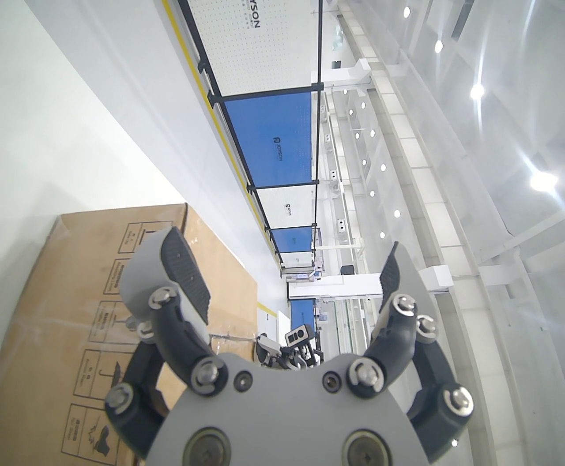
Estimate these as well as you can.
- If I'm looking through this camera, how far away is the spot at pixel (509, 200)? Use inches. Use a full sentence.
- The distance from the camera to the spot at pixel (509, 200) is 137.9 in.
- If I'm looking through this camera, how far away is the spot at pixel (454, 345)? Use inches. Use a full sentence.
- The distance from the camera to the spot at pixel (454, 345) is 166.3 in.
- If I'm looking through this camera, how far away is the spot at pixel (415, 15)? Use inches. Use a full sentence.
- The distance from the camera to the spot at pixel (415, 15) is 173.0 in.
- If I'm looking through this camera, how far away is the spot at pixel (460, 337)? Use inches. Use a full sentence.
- The distance from the camera to the spot at pixel (460, 337) is 160.0 in.
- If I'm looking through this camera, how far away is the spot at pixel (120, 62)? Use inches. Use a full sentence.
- The distance from the camera to the spot at pixel (120, 62) is 41.1 in.
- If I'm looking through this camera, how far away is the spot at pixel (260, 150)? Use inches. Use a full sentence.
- The distance from the camera to the spot at pixel (260, 150) is 107.9 in.
